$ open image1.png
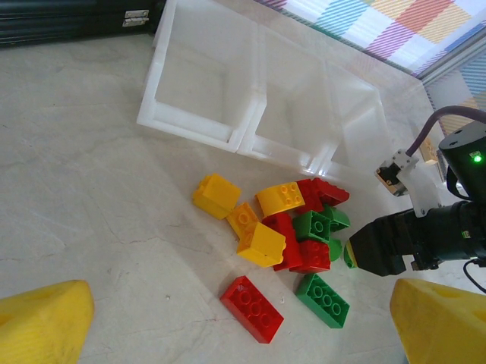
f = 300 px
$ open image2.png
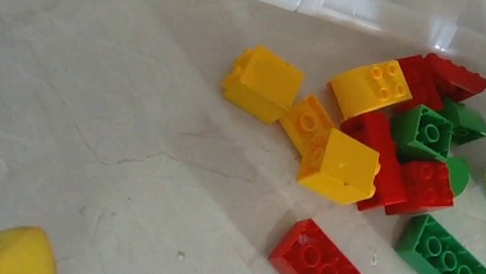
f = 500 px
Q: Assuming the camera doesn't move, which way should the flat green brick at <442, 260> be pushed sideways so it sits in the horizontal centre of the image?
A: left
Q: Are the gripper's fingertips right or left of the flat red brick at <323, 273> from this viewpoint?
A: left
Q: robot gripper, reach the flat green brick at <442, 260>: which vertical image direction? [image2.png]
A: down
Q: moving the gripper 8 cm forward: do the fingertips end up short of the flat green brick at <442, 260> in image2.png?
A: yep
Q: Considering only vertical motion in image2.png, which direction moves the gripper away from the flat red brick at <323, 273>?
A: up
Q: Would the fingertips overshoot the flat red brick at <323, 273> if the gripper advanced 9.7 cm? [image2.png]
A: nope
